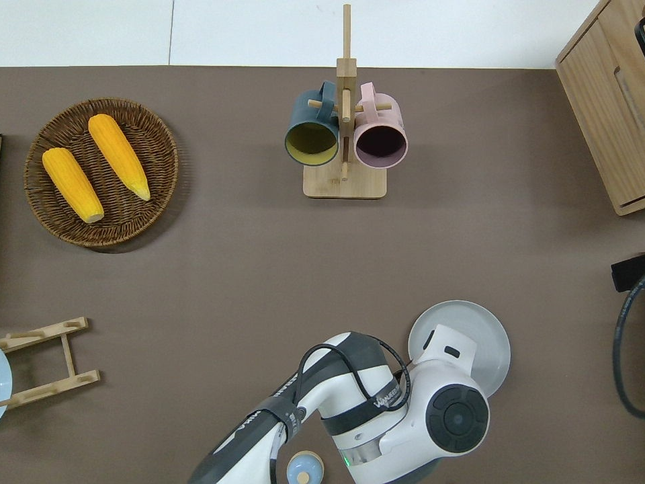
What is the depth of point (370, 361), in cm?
52.9
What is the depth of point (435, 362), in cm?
60.3
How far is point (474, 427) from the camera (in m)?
0.483
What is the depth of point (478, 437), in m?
0.483
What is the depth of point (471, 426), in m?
0.483
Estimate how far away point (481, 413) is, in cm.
48.9
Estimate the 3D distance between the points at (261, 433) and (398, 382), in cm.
32.4
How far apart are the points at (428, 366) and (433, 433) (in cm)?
12.6
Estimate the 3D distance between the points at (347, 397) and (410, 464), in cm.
9.7
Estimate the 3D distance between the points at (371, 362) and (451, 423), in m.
0.107
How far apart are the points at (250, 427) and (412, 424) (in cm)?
16.8
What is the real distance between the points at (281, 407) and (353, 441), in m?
0.103
